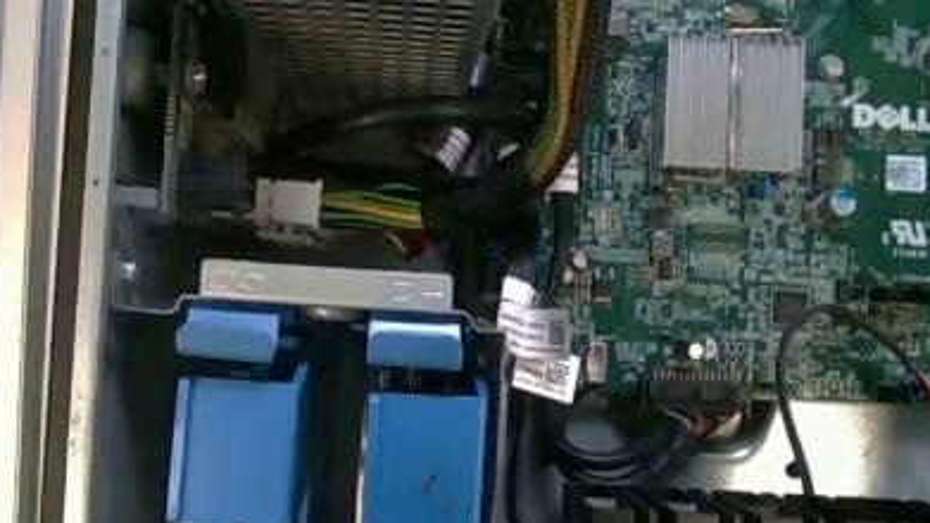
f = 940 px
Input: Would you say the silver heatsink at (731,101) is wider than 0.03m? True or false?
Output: true
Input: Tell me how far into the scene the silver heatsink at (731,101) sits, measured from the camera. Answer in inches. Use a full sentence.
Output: Looking through the camera, the silver heatsink at (731,101) is about 11.5in away.
